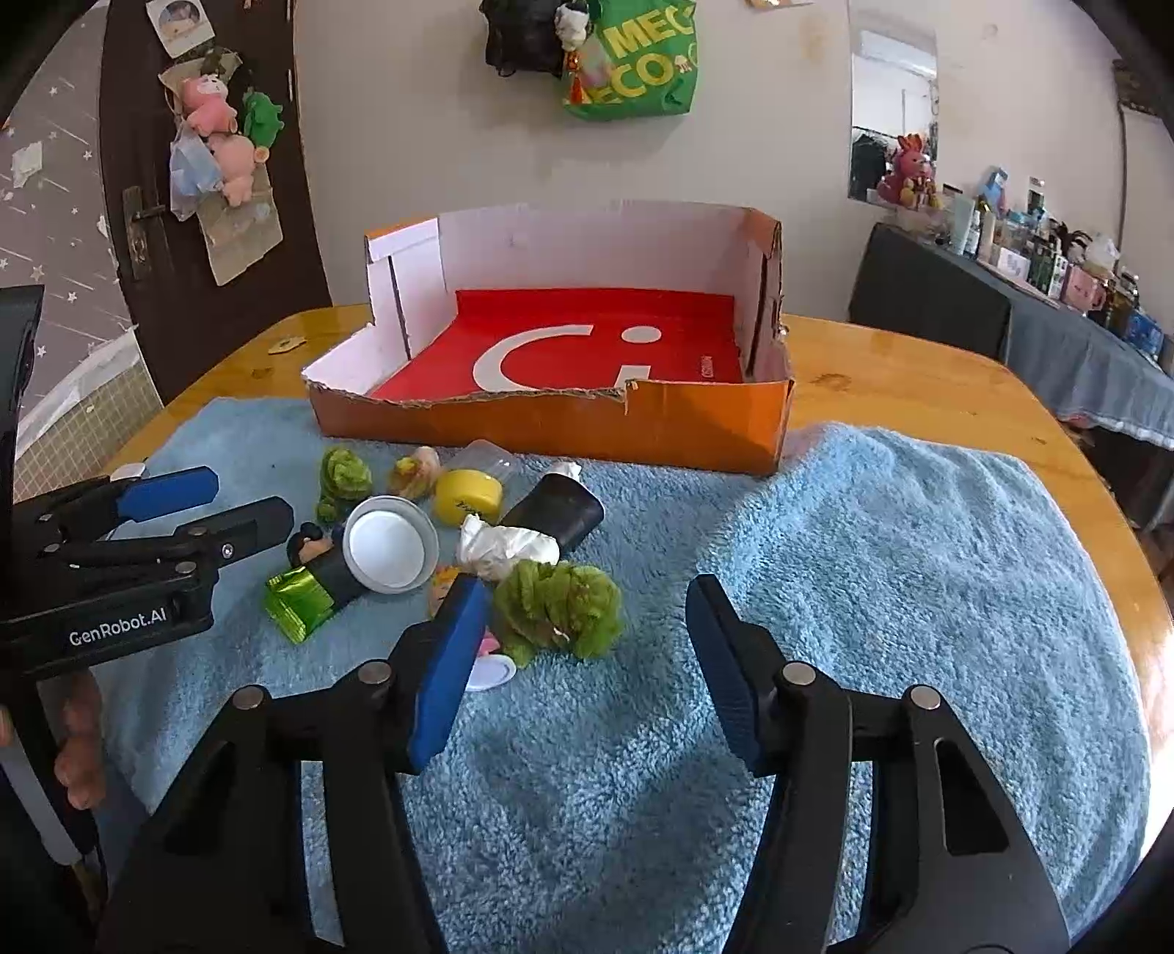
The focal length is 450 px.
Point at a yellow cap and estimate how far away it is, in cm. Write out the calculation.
Location: (462, 492)
Edges: (434, 497), (502, 497)
Apparent span = 502 - 434 = 68 px
Physical span ≈ 2.9 cm
Distance = focal length · physical span / apparent span = 450 · 2.9 / 68 = 19.2 cm
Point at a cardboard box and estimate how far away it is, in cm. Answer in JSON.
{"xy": [715, 260], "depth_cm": 33.0}
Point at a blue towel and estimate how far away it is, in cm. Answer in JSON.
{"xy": [585, 809], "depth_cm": 10.3}
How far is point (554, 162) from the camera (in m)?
1.058
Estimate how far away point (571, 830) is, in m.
0.098
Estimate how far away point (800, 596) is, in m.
0.155
